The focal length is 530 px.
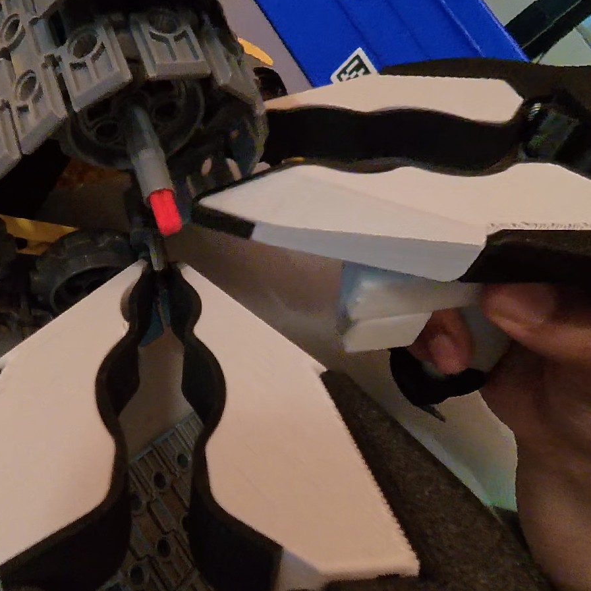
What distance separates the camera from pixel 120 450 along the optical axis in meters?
0.07

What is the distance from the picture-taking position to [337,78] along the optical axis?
0.44 m

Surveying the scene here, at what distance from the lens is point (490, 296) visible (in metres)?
0.17

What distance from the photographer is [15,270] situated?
14.4 cm

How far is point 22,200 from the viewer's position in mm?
134

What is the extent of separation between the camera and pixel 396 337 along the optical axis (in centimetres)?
17.9

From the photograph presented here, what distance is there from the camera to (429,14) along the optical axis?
0.40 metres

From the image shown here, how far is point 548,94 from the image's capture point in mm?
184
